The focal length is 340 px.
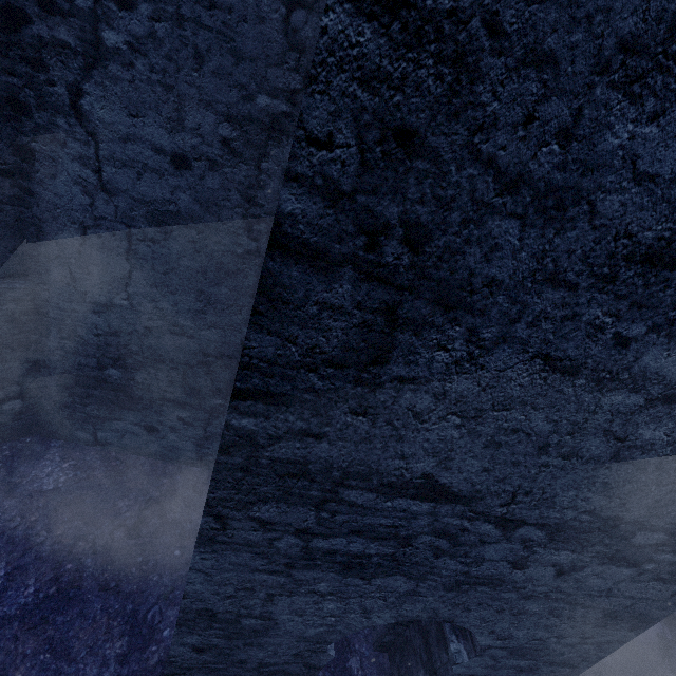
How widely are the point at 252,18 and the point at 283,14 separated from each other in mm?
246

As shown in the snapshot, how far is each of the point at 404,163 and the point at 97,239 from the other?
3.60m

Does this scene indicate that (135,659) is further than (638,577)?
Yes

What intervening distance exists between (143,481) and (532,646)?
454 centimetres

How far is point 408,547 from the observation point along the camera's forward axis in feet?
6.20

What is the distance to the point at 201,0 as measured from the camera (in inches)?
103

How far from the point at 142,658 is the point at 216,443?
220 cm

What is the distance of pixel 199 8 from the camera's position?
2645 millimetres

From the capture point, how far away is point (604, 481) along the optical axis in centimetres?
171

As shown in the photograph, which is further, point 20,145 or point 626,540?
point 20,145

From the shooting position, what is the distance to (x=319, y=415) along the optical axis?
4.59 feet

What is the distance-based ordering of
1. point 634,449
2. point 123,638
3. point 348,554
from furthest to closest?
point 123,638 → point 348,554 → point 634,449

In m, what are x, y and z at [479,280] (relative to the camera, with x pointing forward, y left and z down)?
(1.16, -0.48, -0.20)

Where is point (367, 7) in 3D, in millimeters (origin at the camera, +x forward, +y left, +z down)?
(809, -69, -790)

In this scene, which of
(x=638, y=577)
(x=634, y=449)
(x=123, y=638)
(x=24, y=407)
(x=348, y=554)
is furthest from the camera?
(x=24, y=407)

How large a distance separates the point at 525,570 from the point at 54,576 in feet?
14.1

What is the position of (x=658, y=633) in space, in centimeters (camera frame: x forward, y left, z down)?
(463, -439, 405)

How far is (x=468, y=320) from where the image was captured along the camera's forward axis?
1228 mm

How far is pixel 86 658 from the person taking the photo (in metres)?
2.99

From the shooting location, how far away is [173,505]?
437 centimetres

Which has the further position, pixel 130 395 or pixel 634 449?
pixel 130 395

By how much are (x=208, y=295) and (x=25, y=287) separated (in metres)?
1.86

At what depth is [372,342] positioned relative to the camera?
1.25m
